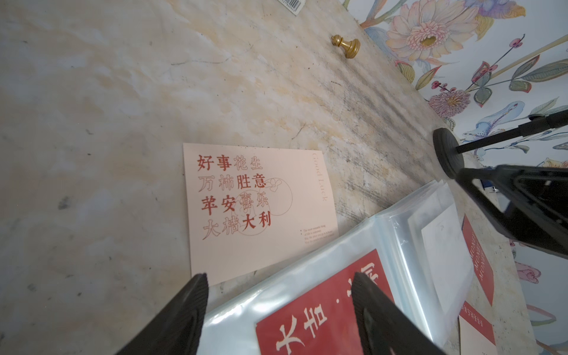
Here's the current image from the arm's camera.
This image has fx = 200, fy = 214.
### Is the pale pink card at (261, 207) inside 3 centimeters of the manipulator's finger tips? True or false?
False.

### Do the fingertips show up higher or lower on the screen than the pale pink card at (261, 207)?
Lower.

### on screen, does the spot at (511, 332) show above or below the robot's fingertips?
Below.

